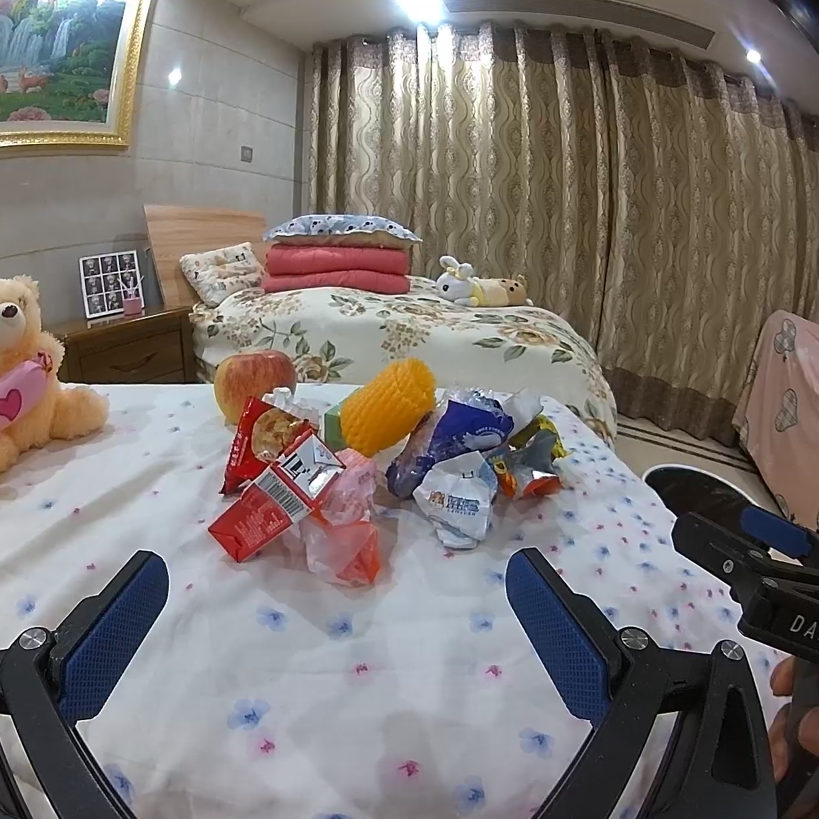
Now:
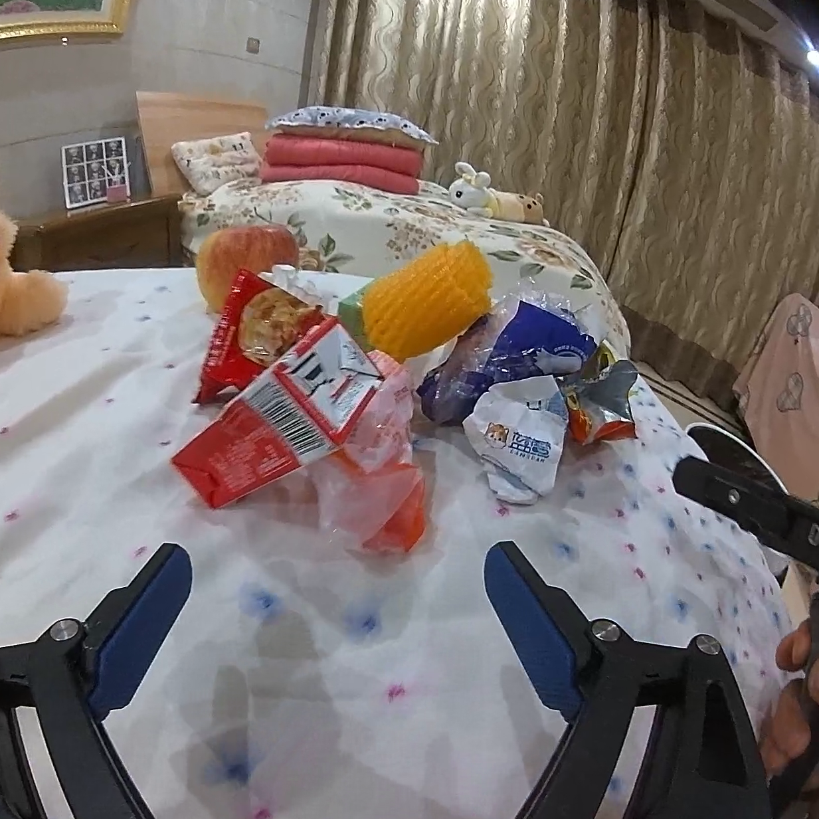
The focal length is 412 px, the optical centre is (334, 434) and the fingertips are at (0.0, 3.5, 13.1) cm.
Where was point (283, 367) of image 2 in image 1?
[277, 463]
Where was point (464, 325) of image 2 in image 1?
[413, 423]
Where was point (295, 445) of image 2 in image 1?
[287, 510]
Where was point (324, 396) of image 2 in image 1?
[303, 480]
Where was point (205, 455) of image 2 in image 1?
[231, 523]
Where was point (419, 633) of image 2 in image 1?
[378, 632]
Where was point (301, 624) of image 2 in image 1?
[297, 629]
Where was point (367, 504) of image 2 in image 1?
[336, 548]
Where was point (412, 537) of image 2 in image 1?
[372, 571]
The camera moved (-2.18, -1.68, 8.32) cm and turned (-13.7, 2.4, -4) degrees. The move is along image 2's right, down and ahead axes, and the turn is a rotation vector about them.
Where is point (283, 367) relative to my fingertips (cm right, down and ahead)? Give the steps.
Match in image 1: (277, 463)
Lens distortion: small
With the camera's turn undone = (277, 463) rotated by (13.7, -2.4, 4) degrees = (260, 359)
Shift in x = 260 - 283 = -23 px
Pixels from centre = 260 - 334 = -74 px
Depth = (focal length * move right - pixels from centre * move ahead) / shift = (412 * (-2.18) - (-74) * 8.32) / (-23) = (-898.16 - (-615.68)) / (-23) = -282.48 / (-23) = 12.3 cm
Right of the camera = (x - centre x) * depth / focal length = (283 - 334) * 12.3 / 412 = -1.5 cm
Down from the camera = (y - centre y) * depth / focal length = (367 - 434) * 12.3 / 412 = -2.0 cm
Offset = (right, down, depth) - fingertips = (-1.5, -2.0, 12.3) - (0.0, 3.5, 13.1) = (-1.5, -5.5, -0.8) cm
Between the fingers? no
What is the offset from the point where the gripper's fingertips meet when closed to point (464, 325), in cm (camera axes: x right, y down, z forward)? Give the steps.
Match in image 1: (413, 423)
Lens distortion: too large to triangulate
Depth by eye: about 21.1 cm
Right of the camera: about 7.1 cm
Down from the camera: about -6.0 cm
Offset = (right, down, depth) - fingertips = (7.1, -6.0, 21.1) - (0.0, 3.5, 13.1) = (7.1, -9.5, 8.0) cm
Between the fingers? no
